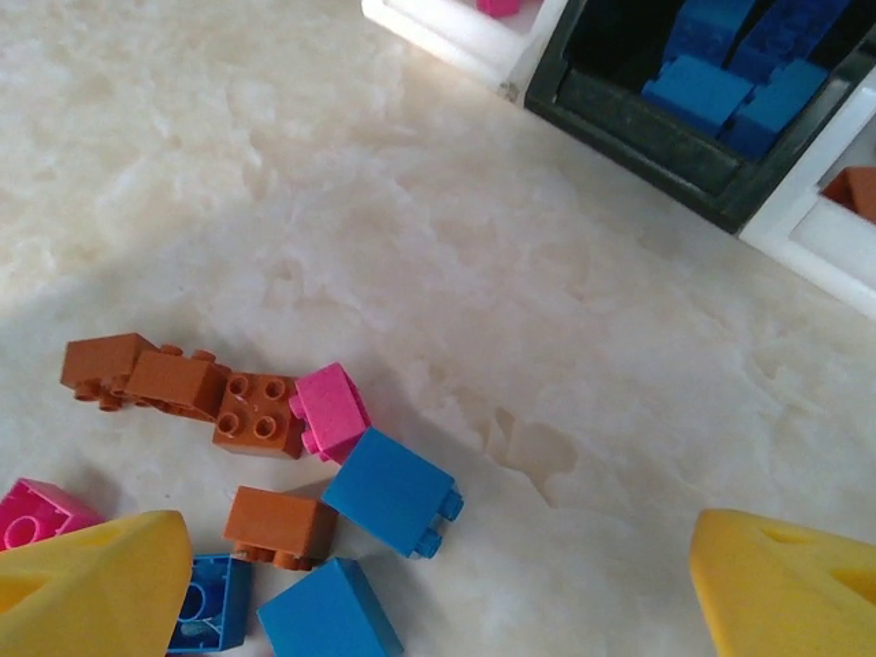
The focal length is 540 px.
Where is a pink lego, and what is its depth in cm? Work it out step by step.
Location: (326, 403)
Edge pixels: (307, 425), (361, 403)
Span in pixels = √((361 − 307)² + (425 − 403)²) = 58 px
Actual span ≈ 2.2 cm
Distance from the camera = focal length × actual span ÷ span in pixels = 540 × 2.2 ÷ 58 = 20.5 cm
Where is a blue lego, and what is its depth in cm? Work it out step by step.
Location: (388, 489)
Edge pixels: (345, 461), (436, 521)
Span in pixels = √((436 − 345)² + (521 − 461)²) = 109 px
Actual span ≈ 4.0 cm
Distance from the camera = focal length × actual span ÷ span in pixels = 540 × 4.0 ÷ 109 = 19.8 cm
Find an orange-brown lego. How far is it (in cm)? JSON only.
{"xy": [281, 530], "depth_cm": 19.1}
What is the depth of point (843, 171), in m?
0.23
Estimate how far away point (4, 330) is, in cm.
27.3
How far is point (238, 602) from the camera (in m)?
0.20
